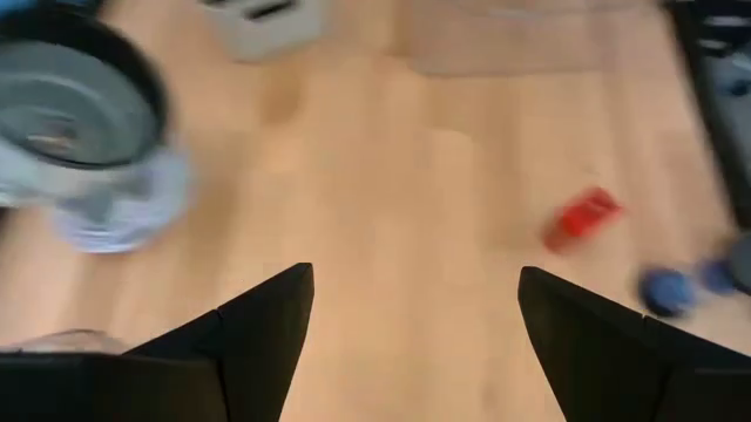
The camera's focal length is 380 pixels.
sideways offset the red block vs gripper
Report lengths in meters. 0.152 right
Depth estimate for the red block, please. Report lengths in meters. 0.300
